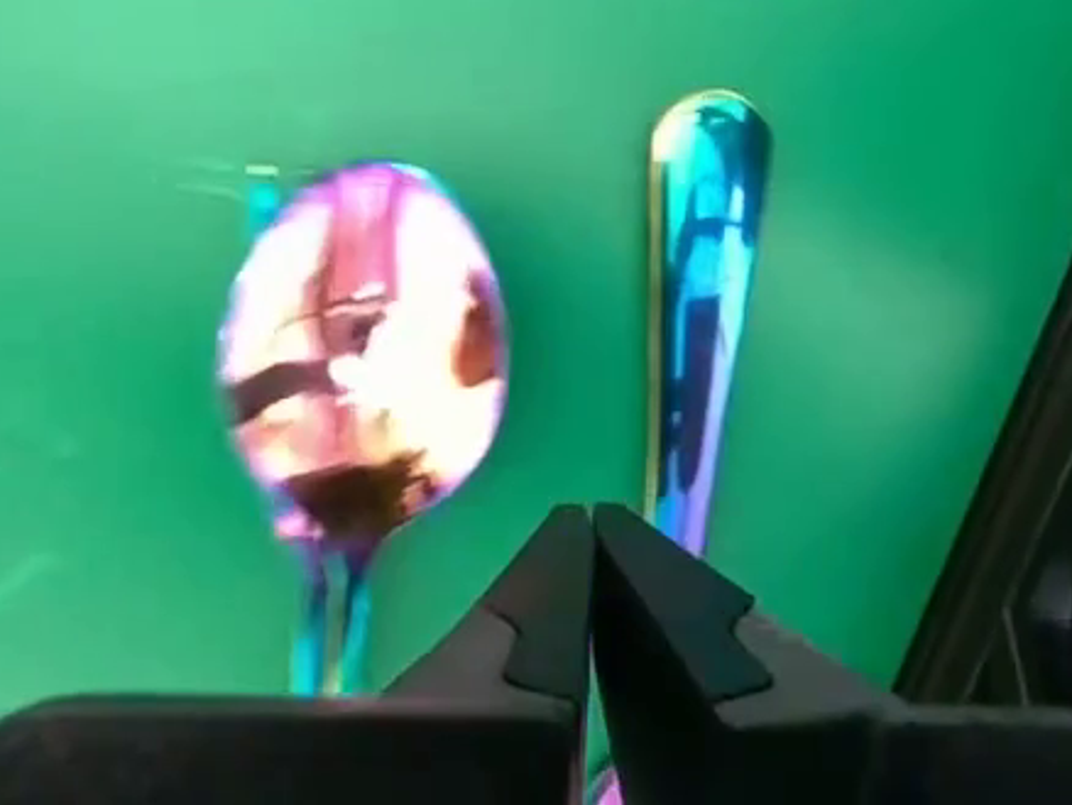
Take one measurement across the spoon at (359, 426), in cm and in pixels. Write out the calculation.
Physical size: about 4.2 cm
Opposite edges: (242, 452), (505, 395)
Size in pixels = sqrt((505 - 242)^2 + (452 - 395)^2) = 269 px
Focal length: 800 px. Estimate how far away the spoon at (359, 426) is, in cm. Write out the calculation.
Depth = focal length * physical size / size in pixels = 800 * 4.2 / 269 = 12.5 cm
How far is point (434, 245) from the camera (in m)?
0.12
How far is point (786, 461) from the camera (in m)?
0.15
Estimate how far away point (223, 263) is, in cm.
13.5
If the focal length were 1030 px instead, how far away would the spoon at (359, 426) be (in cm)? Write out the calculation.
Depth = focal length * physical size / size in pixels = 1030 * 4.2 / 269 = 16.1 cm
